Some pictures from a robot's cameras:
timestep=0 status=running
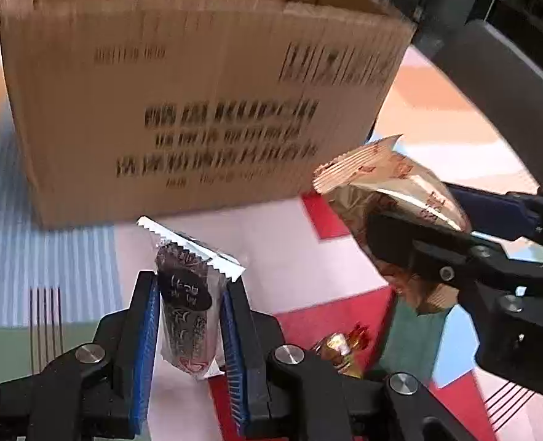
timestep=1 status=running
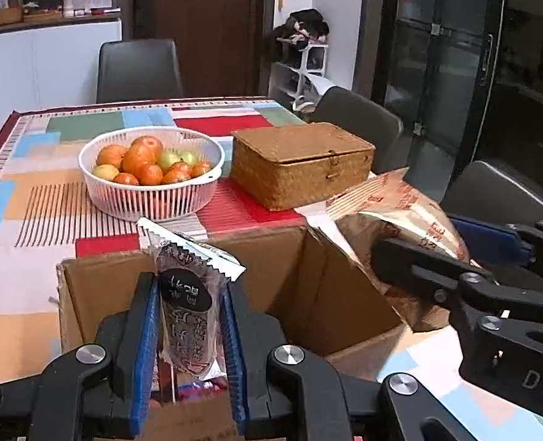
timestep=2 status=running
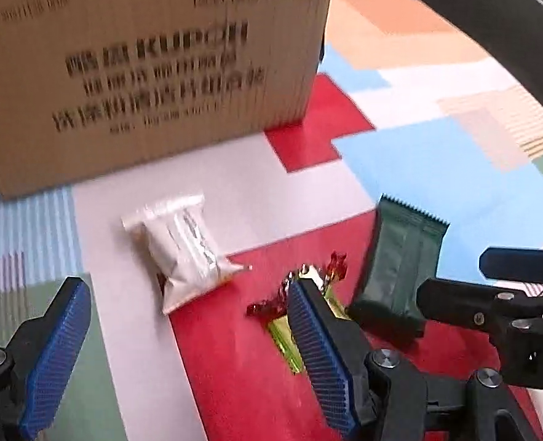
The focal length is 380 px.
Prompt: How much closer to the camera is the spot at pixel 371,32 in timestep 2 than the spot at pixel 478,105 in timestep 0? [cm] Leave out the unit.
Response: 20.6

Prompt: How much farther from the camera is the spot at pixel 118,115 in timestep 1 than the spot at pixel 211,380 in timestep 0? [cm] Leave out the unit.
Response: 78.3

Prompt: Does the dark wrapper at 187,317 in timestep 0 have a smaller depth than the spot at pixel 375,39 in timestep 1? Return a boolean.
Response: True

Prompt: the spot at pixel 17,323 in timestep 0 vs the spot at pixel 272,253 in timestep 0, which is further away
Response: spot at pixel 272,253 in timestep 0

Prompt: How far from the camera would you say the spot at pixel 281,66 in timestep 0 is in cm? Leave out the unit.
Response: 18.3

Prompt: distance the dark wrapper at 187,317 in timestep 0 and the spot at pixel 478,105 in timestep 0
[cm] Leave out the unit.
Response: 69.9

